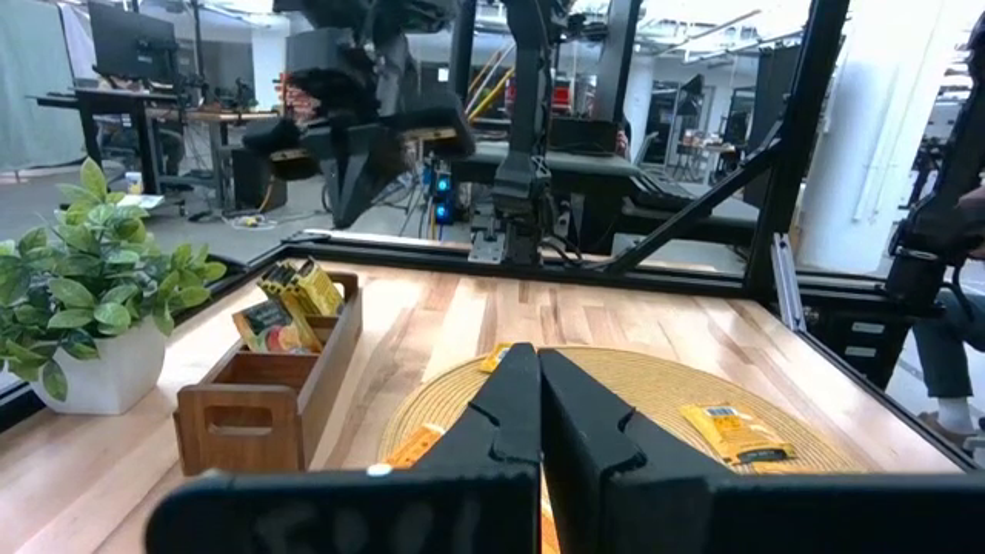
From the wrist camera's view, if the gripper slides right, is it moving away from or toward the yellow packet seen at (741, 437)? toward
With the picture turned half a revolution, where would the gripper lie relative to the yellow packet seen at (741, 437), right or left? right
